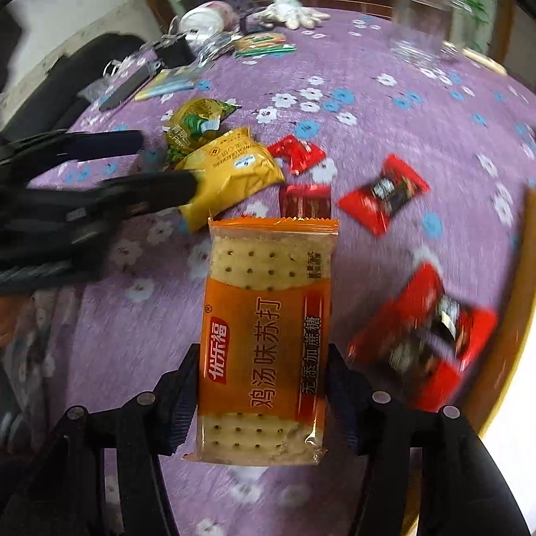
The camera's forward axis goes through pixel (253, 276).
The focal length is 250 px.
Compute the position of the orange soda-cracker packet relative to the camera in m. Axis convention: x forward, y right, z up.
=> 0.104, 0.002, -0.024
